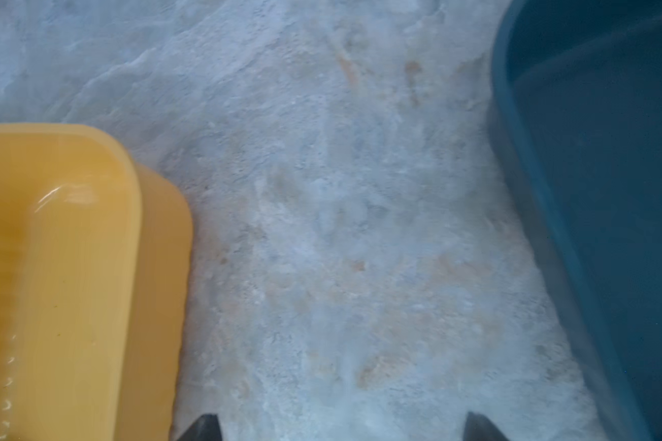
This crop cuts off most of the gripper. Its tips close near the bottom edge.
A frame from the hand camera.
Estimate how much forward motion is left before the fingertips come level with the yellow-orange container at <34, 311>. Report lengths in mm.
144 mm.
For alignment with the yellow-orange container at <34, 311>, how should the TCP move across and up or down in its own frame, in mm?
Left 226 mm / down 72 mm.
